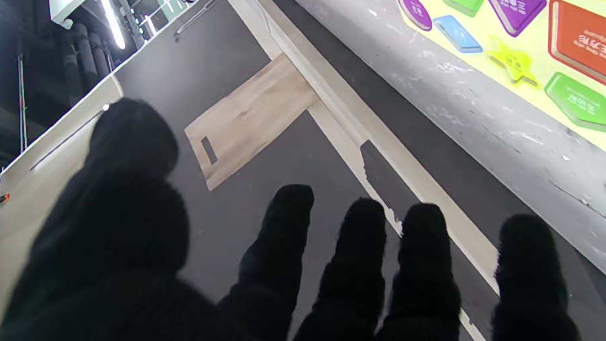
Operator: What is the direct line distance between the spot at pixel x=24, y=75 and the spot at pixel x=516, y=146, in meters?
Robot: 3.651 m
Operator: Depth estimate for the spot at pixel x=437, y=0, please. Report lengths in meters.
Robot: 0.280 m
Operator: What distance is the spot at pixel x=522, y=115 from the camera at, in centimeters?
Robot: 30.3 cm
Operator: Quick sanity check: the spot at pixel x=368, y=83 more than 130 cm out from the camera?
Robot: no
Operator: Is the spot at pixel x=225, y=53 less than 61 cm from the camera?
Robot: no
